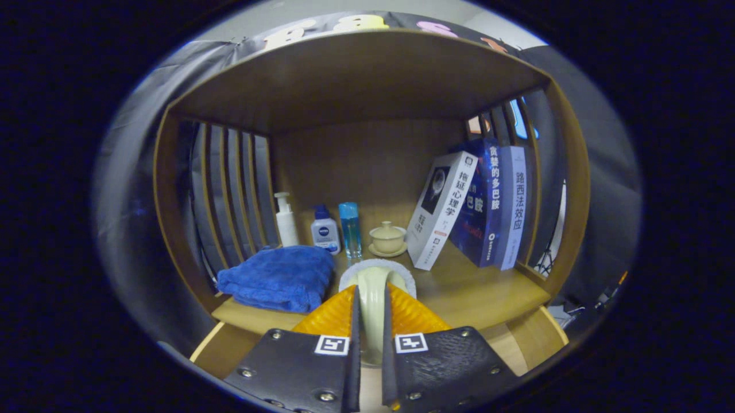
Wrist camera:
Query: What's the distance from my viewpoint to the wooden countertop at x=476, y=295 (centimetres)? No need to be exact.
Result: Roughly 23 cm from the viewpoint.
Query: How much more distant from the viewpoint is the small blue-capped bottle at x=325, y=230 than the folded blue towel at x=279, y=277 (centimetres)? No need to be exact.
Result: Something like 19 cm.
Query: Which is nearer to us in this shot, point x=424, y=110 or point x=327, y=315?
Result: I'd say point x=327, y=315.
